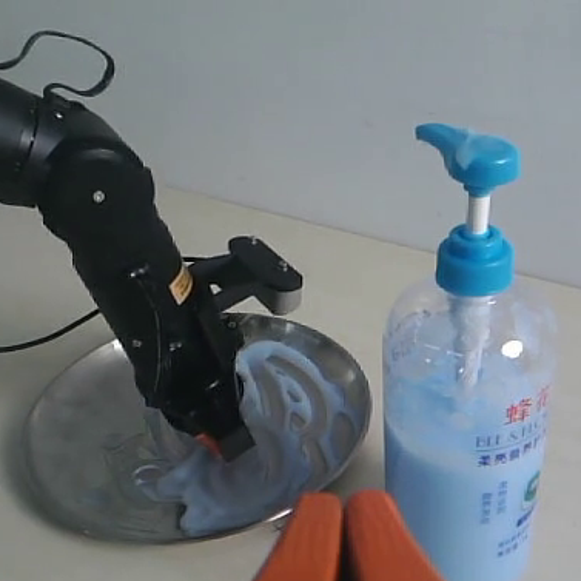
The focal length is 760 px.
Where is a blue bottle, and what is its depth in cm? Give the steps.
Location: (467, 433)
Opposite edges: (383, 355), (552, 372)
Span in the image = √((552 − 383)² + (372 − 355)²) = 170 px
Real span ≈ 8.5 cm
Depth = focal length × real span ÷ span in the image = 760 × 8.5 ÷ 170 = 38.0 cm
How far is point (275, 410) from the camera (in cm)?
60.3
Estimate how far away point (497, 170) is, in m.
0.323
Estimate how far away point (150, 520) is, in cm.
51.5
